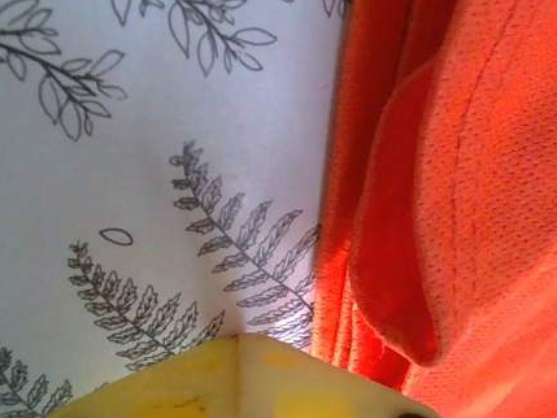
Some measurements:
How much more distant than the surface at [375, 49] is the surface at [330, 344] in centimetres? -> Roughly 3.1 cm.
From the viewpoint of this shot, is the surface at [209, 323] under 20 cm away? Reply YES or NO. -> YES
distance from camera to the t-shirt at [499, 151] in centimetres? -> Approximately 8.5 cm.
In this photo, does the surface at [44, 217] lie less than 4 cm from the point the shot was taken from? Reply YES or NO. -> NO
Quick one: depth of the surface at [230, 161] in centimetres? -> 7.3 cm or so.
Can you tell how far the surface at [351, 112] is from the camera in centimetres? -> Estimated at 8.0 cm.
